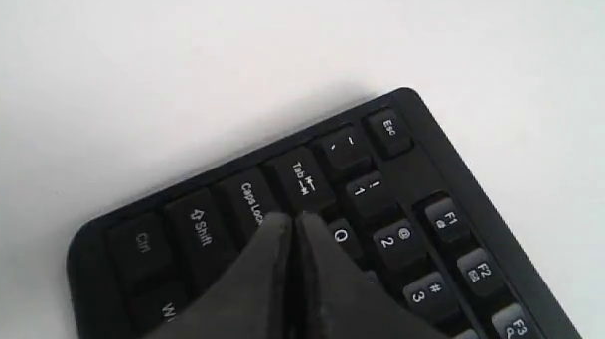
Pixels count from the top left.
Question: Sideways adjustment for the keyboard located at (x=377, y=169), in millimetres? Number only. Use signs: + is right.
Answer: 32

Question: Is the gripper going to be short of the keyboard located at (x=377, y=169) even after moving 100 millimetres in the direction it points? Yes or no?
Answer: No.

